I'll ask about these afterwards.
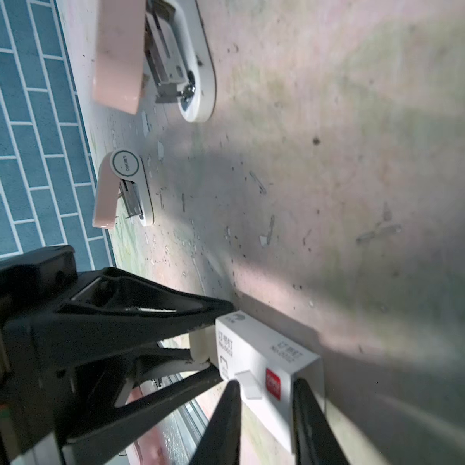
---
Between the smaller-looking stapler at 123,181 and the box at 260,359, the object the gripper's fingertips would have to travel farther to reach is the smaller-looking stapler.
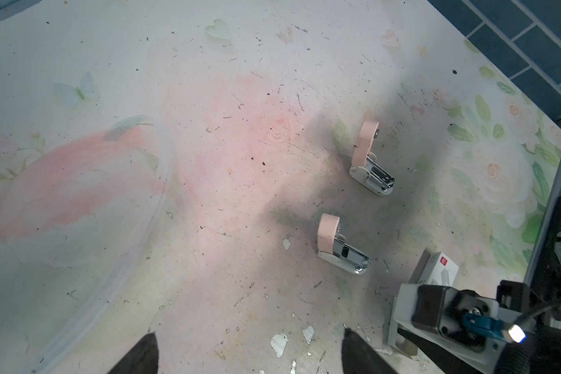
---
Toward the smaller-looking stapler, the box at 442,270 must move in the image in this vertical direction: up.
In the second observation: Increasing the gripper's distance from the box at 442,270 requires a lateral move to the left.
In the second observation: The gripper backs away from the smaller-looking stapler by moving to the left.
